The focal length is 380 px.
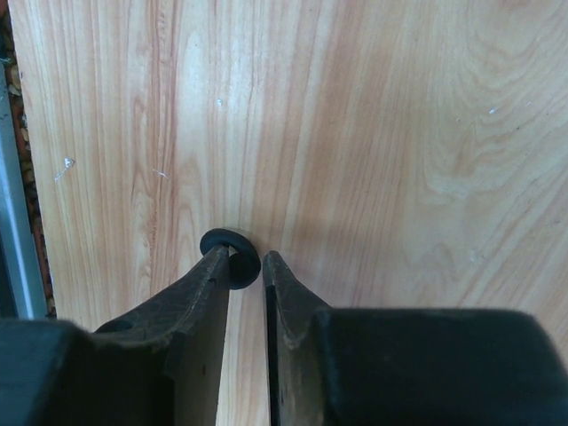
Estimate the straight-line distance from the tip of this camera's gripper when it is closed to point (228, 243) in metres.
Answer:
0.01

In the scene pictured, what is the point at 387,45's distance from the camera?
4.58 inches

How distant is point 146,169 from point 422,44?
0.358 ft

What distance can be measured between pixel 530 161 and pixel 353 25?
69 mm

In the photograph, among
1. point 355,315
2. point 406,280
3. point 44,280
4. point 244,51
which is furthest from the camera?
point 44,280

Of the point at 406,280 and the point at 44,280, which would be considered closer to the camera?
the point at 406,280

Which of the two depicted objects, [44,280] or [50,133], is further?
[44,280]

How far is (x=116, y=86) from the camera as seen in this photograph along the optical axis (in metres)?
0.14

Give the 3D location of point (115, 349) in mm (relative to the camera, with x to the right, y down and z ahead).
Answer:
(-19, 15, 42)

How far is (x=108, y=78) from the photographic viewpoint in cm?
13.8

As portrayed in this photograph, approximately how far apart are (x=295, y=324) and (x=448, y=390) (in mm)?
48

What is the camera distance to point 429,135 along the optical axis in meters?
0.13

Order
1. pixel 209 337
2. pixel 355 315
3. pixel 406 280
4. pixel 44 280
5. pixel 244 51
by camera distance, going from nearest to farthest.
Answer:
pixel 355 315
pixel 209 337
pixel 244 51
pixel 406 280
pixel 44 280

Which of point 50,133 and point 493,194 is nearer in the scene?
point 493,194

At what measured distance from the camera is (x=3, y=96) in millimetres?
159

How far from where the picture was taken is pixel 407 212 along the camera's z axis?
0.455 ft

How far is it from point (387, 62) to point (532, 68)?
40mm

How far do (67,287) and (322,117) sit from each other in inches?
6.31

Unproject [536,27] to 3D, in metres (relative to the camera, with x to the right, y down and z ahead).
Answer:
(0.069, -0.051, 0.108)

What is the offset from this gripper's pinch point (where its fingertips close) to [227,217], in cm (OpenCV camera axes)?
(-0.8, -1.5, 0.6)

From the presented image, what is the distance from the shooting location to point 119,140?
0.489ft

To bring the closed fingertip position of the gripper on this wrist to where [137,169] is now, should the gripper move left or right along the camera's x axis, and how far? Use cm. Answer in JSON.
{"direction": "left", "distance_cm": 4.5}

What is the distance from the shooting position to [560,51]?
4.30 inches

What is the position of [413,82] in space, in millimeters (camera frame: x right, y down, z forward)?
(40, -40, 120)

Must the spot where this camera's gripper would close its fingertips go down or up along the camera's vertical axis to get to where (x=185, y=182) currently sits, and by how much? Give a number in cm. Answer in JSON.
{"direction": "up", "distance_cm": 2.9}

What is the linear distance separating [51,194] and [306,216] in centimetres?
11.9

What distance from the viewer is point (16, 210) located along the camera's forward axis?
0.602 ft
